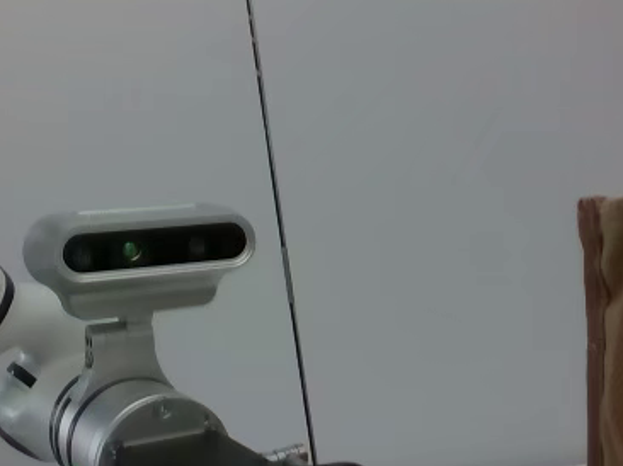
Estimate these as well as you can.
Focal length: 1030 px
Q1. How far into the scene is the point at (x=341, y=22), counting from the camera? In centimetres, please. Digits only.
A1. 84.4

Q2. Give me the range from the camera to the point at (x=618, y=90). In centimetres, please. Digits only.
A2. 86.9

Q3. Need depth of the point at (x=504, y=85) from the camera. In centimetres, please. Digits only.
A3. 85.9

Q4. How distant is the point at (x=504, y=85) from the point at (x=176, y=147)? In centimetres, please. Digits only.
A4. 27.4

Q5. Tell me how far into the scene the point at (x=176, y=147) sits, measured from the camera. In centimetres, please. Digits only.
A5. 82.9

